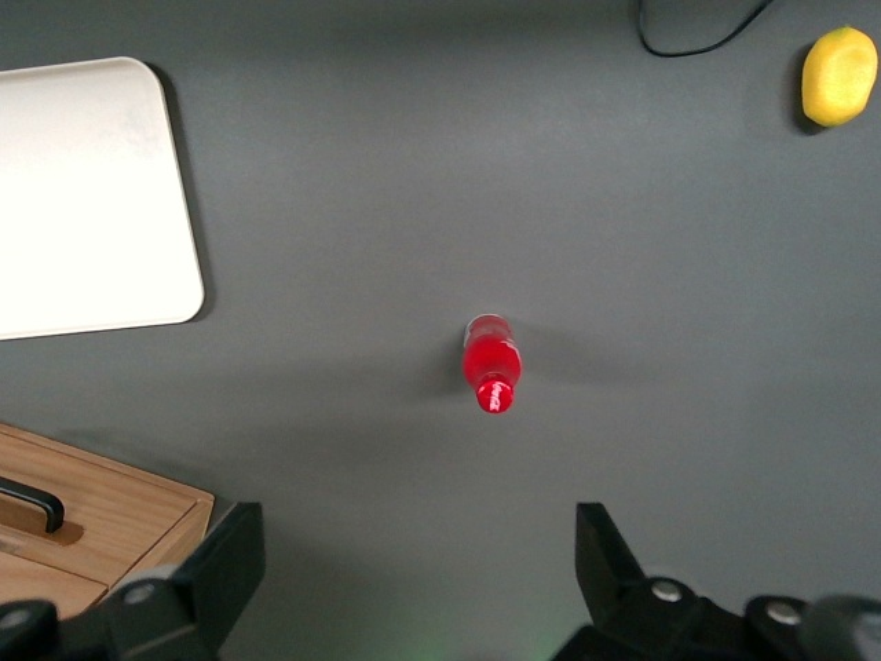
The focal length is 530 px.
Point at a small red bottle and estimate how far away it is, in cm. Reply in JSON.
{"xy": [490, 364], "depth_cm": 42.8}
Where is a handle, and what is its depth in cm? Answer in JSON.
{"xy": [52, 508], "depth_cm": 49.7}
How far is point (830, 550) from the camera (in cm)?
62.8
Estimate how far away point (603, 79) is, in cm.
51.9
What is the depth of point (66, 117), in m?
0.542
